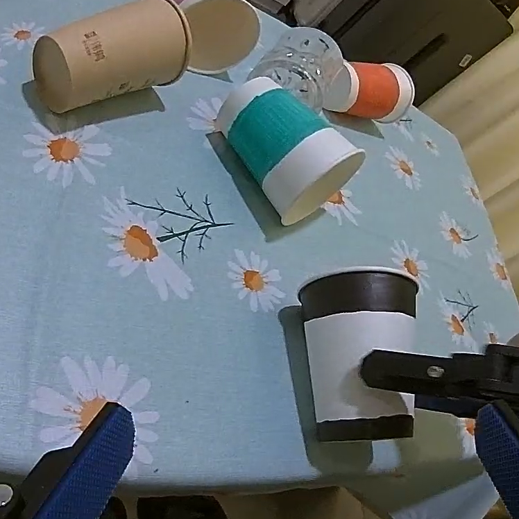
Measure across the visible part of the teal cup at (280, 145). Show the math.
True size ≈ 6.2 cm
Opposite edges: (250, 173), (318, 111)
Apparent size = √((318 − 250)² + (173 − 111)²) = 92 px
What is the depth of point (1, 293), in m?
0.161
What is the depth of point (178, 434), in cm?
19.2
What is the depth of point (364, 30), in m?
1.085
